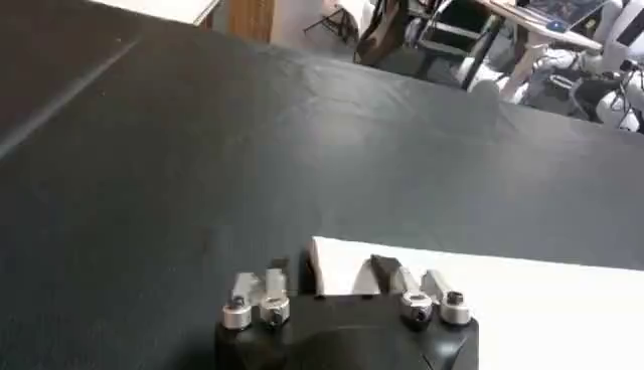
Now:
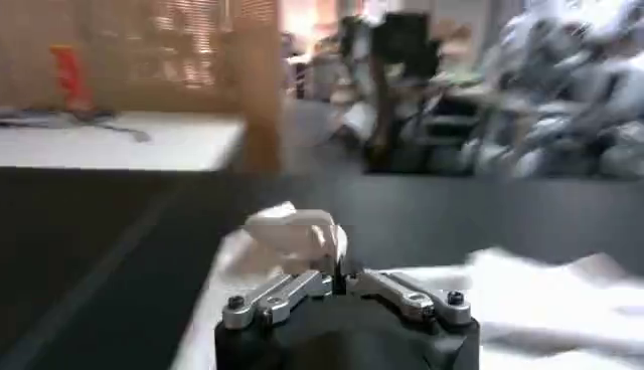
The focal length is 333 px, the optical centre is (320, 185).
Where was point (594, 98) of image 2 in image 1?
[610, 37]
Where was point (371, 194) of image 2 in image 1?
[379, 93]
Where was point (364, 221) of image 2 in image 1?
[370, 123]
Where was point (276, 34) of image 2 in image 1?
out of view
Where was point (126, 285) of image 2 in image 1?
[64, 149]
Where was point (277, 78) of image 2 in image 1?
out of view
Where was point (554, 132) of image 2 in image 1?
[557, 67]
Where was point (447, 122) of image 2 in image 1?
[453, 30]
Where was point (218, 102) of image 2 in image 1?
out of view
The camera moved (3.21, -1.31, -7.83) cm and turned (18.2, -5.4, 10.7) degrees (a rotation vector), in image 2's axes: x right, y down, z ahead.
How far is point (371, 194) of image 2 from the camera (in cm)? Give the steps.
In image 1: (379, 93)
Lens distortion: small
Corrected for the turn = (379, 93) rotated by (-18.2, 5.4, -10.7) degrees = (401, 188)
Disparity in x = 401 - 371 = 30 px
Pixels from centre = 401 - 320 = 81 px
Depth = (focal length * move right - pixels from centre * move ahead) / disparity = (333 * 3.21 - 81 * (-7.83)) / 30 = (1068.93 - (-634.23)) / 30 = 1703.16 / 30 = 56.8 cm
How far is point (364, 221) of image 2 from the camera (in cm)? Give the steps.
In image 1: (370, 123)
Lens distortion: small
Corrected for the turn = (370, 123) rotated by (-18.2, 5.4, -10.7) degrees = (399, 218)
Disparity in x = 399 - 364 = 35 px
Pixels from centre = 399 - 320 = 79 px
Depth = (focal length * move right - pixels from centre * move ahead) / disparity = (333 * 3.21 - 79 * (-7.83)) / 35 = (1068.93 - (-618.57)) / 35 = 1687.5 / 35 = 48.2 cm
